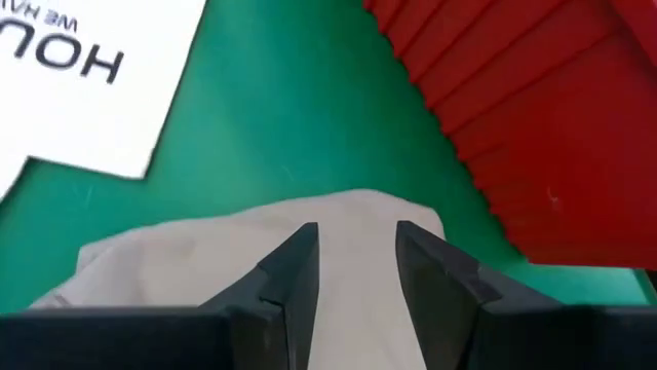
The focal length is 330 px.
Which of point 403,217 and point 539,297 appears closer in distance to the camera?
point 539,297

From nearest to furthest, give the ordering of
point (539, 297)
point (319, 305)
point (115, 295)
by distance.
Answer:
point (539, 297), point (115, 295), point (319, 305)

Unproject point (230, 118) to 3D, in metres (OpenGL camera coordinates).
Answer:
(-0.083, 0.058, -0.286)

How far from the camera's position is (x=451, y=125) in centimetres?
33.4

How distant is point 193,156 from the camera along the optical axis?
0.880ft

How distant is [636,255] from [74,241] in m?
0.398

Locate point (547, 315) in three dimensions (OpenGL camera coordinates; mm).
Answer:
(31, -18, -46)

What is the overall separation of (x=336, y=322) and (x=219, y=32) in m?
0.274

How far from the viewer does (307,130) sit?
306 millimetres

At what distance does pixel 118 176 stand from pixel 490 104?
0.993 ft

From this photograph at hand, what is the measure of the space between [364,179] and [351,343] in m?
0.142

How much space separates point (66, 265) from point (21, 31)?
6.97 inches

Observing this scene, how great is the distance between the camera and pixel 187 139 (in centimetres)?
27.0

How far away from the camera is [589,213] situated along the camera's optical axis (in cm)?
25.1

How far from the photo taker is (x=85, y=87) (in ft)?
0.821

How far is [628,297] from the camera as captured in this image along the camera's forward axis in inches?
15.15

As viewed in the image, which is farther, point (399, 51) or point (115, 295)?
point (399, 51)

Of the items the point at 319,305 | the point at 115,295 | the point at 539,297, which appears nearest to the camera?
the point at 539,297

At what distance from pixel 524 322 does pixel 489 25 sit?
263 mm

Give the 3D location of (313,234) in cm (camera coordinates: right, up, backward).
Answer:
(-0.4, -1.4, -9.5)

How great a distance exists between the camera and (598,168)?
22.9 centimetres

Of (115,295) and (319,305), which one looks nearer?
(115,295)

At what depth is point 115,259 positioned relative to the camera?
0.210 meters
